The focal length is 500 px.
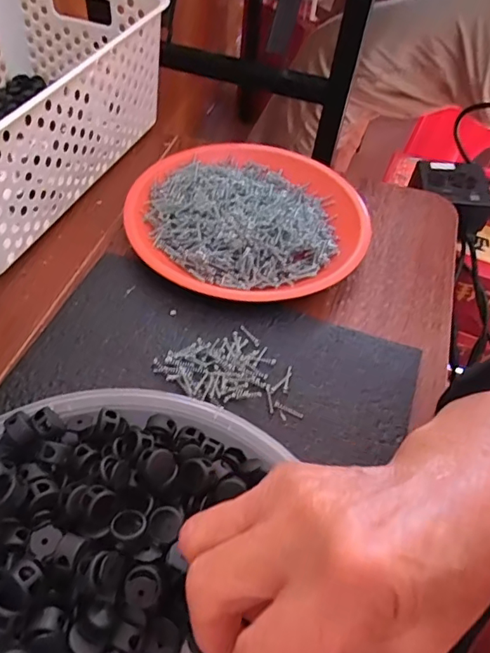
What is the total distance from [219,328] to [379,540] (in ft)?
0.735

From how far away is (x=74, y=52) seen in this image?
0.525 meters

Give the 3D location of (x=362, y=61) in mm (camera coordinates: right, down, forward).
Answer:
(177, -404, 804)

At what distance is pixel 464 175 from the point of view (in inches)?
22.65

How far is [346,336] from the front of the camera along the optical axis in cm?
36.9

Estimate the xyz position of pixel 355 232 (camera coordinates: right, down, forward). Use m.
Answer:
(0.089, -0.075, 0.416)

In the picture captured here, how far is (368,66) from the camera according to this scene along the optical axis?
2.628ft

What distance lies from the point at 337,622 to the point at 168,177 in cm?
37.9

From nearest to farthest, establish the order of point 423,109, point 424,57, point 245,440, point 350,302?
point 245,440
point 350,302
point 424,57
point 423,109

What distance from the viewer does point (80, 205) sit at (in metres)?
0.443

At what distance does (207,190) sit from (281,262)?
8.7 cm

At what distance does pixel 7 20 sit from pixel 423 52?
0.554 meters

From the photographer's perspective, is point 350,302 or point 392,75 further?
point 392,75

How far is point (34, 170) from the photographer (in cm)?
36.2

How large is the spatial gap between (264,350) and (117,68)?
0.867 ft

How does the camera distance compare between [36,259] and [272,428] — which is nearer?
[272,428]

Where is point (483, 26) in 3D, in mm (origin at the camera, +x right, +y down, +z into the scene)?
(321, -404, 725)

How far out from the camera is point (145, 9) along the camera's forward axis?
0.466m

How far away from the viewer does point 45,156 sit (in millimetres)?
369

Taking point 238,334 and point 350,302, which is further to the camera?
point 350,302

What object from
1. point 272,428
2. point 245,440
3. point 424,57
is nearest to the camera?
point 245,440

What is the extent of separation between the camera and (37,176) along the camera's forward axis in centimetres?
36.8

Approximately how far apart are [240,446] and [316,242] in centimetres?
19.9
